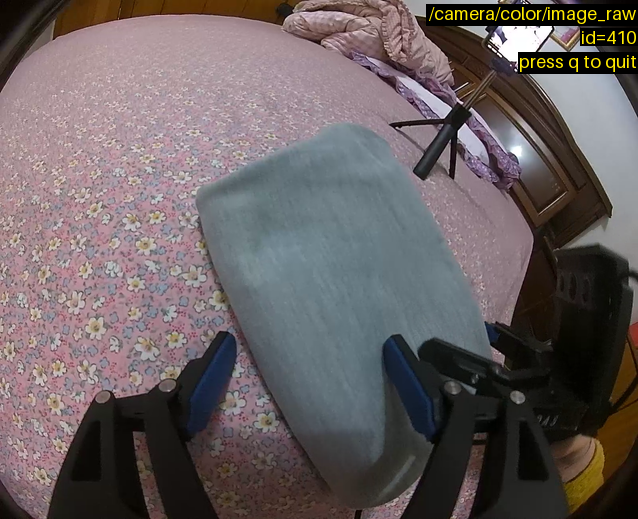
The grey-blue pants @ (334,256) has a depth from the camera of 118 mm.
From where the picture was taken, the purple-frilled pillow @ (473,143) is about 561 mm away.
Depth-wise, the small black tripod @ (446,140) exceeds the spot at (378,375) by 192 mm.
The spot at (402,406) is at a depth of 100 mm.
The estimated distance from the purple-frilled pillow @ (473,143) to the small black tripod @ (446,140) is 452 mm.
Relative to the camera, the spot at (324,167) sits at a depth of 129 mm.
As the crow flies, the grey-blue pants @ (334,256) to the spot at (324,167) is 52 mm.
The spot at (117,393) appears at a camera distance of 75 mm.
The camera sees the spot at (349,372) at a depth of 101 mm.
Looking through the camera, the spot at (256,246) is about 113 mm away.
